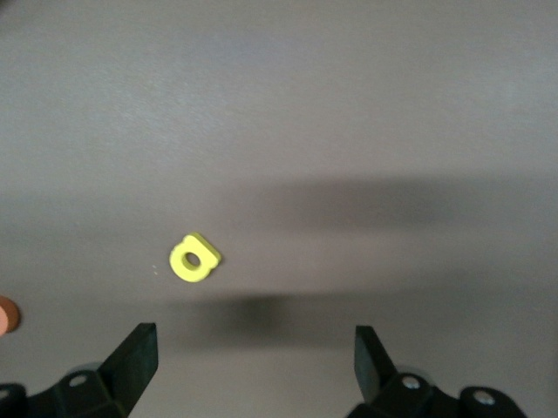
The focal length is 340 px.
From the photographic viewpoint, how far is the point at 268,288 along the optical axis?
20.6cm

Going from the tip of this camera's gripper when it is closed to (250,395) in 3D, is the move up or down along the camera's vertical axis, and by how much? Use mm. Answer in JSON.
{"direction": "down", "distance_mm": 61}

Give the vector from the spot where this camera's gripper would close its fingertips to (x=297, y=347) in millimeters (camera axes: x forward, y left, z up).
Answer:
(48, -21, -26)

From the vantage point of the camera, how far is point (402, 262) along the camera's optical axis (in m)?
0.20

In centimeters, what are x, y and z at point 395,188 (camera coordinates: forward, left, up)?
(19.2, -6.5, 1.2)

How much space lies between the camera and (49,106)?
7.60 inches

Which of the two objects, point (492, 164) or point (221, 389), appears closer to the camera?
point (492, 164)

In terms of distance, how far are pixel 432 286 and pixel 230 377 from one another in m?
0.14

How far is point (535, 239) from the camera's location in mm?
194

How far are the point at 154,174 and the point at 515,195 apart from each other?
0.21m

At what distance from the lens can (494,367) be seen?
0.684 ft

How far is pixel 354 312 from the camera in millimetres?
206

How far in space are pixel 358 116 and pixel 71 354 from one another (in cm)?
23.5

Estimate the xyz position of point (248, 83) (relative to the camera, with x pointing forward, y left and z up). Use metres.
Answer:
(0.186, 0.018, 0.070)

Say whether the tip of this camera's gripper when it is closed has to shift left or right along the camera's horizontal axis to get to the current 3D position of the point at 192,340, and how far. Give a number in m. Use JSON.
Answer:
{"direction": "left", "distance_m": 0.046}

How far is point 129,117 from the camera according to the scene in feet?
0.63

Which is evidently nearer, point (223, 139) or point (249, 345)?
point (223, 139)

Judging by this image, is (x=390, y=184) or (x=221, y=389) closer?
(x=390, y=184)

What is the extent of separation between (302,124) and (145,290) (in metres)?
0.14

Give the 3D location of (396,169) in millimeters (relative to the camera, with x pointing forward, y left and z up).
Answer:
(191, -65, 23)

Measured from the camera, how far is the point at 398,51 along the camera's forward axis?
180 millimetres

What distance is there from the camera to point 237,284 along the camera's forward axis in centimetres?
20.6

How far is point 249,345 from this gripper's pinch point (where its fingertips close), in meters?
0.06

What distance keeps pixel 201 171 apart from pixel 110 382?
0.383 ft
